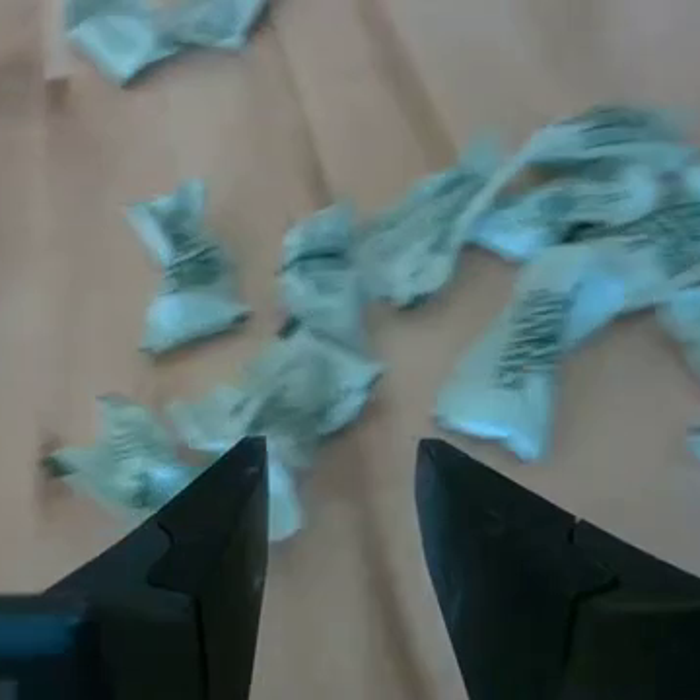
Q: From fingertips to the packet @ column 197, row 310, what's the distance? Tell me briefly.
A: The distance from the fingertips to the packet @ column 197, row 310 is 7.0 cm.
